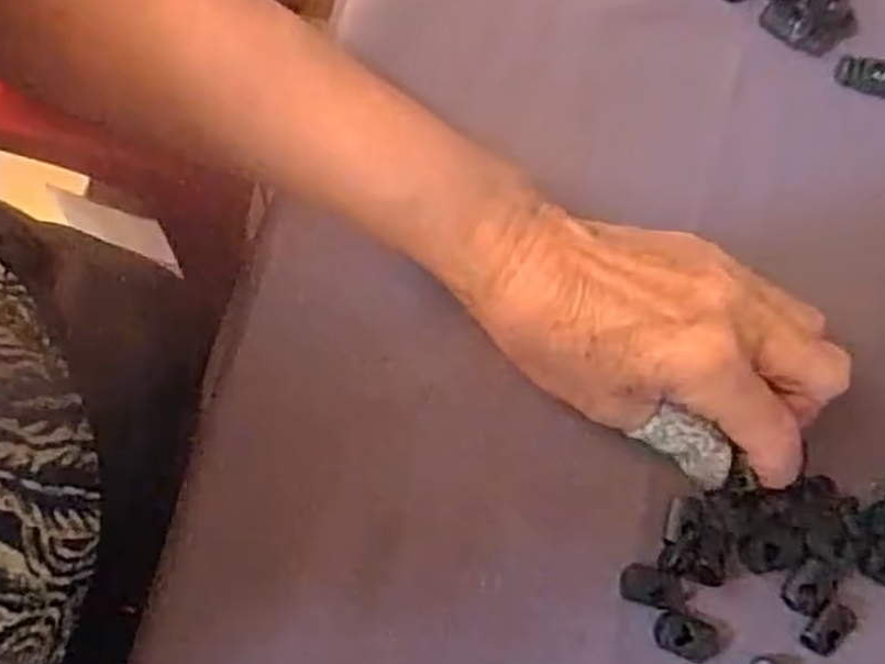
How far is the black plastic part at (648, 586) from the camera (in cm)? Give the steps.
Edges: (619, 577), (686, 596)
Actual size ≈ 2.6 cm
Size in the image = √((686 − 619)² + (596 − 577)²) = 70 px
Focal length ≈ 880 px
Depth = focal length × actual size ÷ size in the image = 880 × 2.6 ÷ 70 = 32.7 cm
